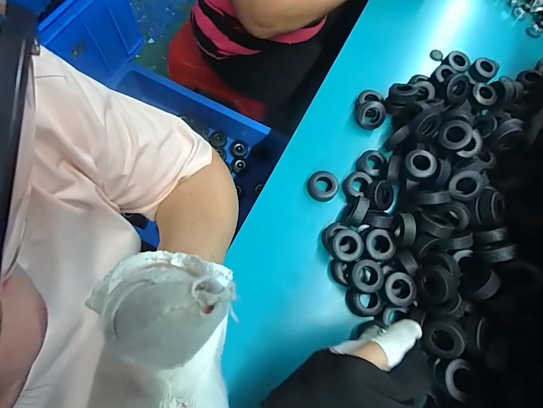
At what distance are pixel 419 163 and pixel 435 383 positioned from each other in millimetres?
237

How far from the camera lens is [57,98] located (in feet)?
0.674

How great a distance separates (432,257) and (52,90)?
372 mm

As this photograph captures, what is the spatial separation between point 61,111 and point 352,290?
324mm

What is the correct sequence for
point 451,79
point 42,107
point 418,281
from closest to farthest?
point 42,107, point 418,281, point 451,79

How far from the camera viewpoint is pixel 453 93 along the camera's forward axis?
451 mm

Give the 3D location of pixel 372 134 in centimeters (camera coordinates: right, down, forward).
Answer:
(14.6, -10.0, 46.3)

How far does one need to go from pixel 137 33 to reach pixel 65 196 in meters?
1.535

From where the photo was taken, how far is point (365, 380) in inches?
9.21

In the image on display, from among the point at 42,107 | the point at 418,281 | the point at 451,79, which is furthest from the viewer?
the point at 451,79

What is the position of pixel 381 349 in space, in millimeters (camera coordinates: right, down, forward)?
(86, 113, 251)

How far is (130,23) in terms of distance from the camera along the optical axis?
1.472 meters

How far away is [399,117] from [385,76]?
19.7cm

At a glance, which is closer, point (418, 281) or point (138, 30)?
point (418, 281)

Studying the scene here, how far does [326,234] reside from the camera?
0.391 m

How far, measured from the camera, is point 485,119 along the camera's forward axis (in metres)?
0.428

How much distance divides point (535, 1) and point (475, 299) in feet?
1.790

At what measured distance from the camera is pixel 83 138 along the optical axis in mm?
224

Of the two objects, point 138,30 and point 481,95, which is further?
point 138,30

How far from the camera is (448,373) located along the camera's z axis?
1.035ft

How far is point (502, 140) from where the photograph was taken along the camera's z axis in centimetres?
43.2

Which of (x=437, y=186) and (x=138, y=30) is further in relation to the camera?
(x=138, y=30)

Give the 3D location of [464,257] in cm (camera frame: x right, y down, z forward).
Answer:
(21.9, 6.0, 36.5)
